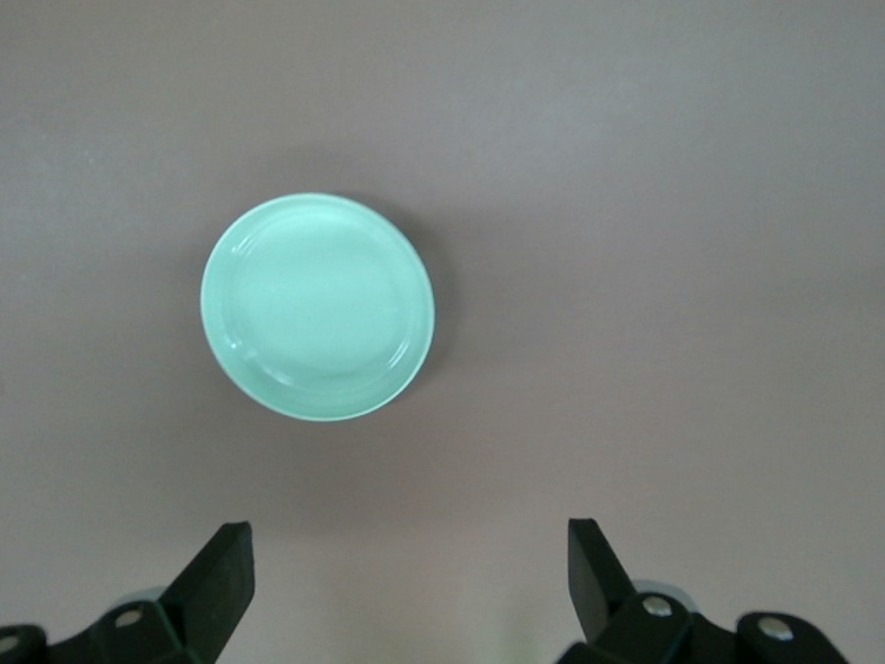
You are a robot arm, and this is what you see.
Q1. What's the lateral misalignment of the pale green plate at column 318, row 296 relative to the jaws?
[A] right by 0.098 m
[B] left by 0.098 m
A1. [B] left by 0.098 m

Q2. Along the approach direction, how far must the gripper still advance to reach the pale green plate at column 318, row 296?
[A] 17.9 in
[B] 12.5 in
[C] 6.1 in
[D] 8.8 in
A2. [B] 12.5 in

